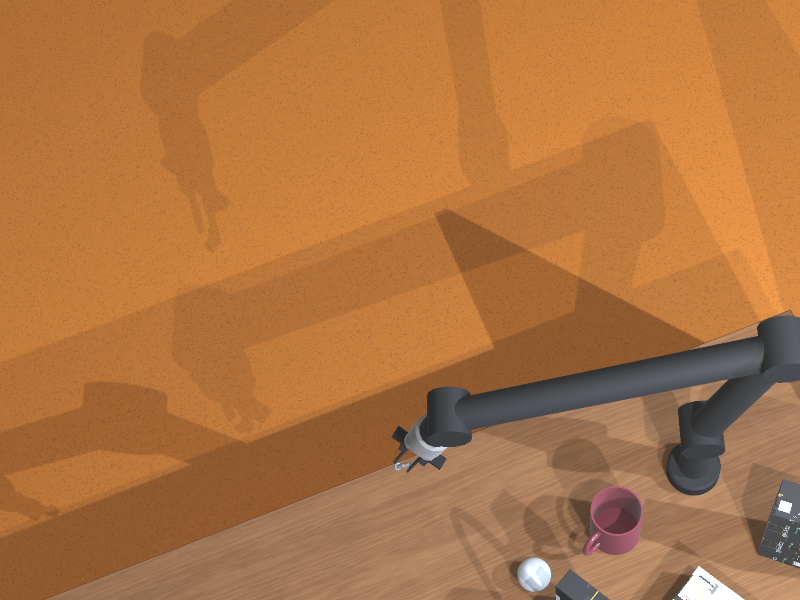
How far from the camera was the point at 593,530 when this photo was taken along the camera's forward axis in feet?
8.45

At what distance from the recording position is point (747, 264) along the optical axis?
351.0 centimetres

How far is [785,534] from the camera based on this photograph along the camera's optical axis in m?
2.46

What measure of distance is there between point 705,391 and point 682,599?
1.319ft

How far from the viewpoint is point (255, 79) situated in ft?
12.70

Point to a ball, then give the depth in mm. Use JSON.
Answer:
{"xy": [534, 574], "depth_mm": 2561}

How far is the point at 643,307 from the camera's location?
3.49 metres

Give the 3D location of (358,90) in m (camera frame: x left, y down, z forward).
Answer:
(0.103, -0.521, 3.824)

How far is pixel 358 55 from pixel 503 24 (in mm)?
373

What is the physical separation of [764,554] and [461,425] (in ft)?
1.97

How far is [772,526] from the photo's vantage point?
8.036 ft

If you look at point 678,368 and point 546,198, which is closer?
point 678,368

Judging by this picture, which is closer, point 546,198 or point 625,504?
point 625,504

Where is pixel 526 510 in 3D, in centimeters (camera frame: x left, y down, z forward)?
(-21.9, 36.5, 266.9)

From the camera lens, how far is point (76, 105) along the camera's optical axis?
12.756 feet

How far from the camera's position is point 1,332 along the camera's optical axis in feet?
11.88

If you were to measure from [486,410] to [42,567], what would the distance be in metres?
1.41

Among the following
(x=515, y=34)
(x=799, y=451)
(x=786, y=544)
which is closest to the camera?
(x=786, y=544)
